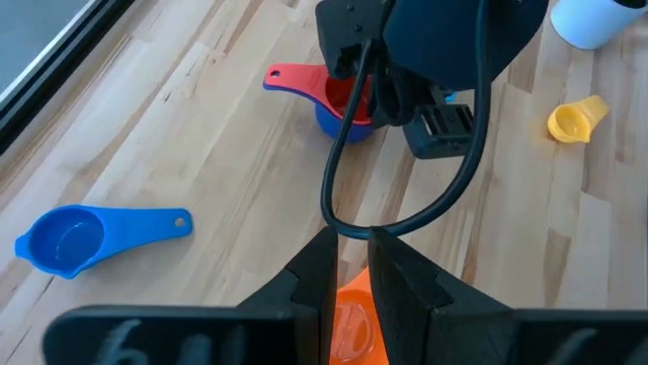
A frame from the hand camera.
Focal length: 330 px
What's the distance from the claw tips to the handle at (298, 79)?
Answer: Approximately 24.6 cm.
How far are you from the orange measuring cup at (356, 344)? Measure from the fingertips.
Answer: Approximately 25.3 cm.
